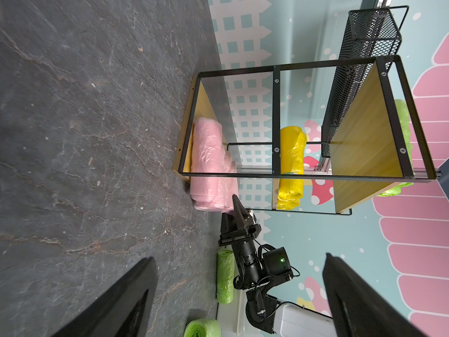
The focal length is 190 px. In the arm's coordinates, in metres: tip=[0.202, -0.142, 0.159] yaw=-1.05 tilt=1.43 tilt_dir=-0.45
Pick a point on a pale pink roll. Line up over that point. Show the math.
Pale pink roll: pixel (207, 148)
Going straight down, the gripper lands at: (10, 254)
Error right in the picture ≈ 0.225 m
Error up in the picture ≈ 0.109 m
Picture right, in the arm's axes = (cos(yaw), sin(yaw)) = (cos(-1.05), sin(-1.05)) = (0.498, -0.867)
Picture up, in the arm's axes = (-sin(yaw), cos(yaw)) = (0.867, 0.498)
Move = error right × picture right + error up × picture up = 0.225 × (0.498, -0.867) + 0.109 × (0.867, 0.498) = (0.207, -0.141) m
New position = tip + move = (0.202, -0.142) + (0.207, -0.141) = (0.409, -0.283) m
Length of the move = √(0.207² + (-0.141)²) = 0.250 m
Lined up before moving (within 0.02 m)? 0.250 ≥ 0.02, so no
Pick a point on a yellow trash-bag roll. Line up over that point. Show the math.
Yellow trash-bag roll: pixel (291, 134)
Going straight down, the gripper lands at: (10, 254)
Error right in the picture ≈ 0.277 m
Error up in the picture ≈ 0.139 m
Picture right, in the arm's axes = (cos(yaw), sin(yaw)) = (cos(-1.05), sin(-1.05)) = (0.498, -0.867)
Picture up, in the arm's axes = (-sin(yaw), cos(yaw)) = (0.867, 0.498)
Move = error right × picture right + error up × picture up = 0.277 × (0.498, -0.867) + 0.139 × (0.867, 0.498) = (0.258, -0.171) m
New position = tip + move = (0.202, -0.142) + (0.258, -0.171) = (0.460, -0.313) m
Length of the move = √(0.258² + (-0.171)²) = 0.310 m
Lined up before moving (within 0.02 m)? 0.310 ≥ 0.02, so no
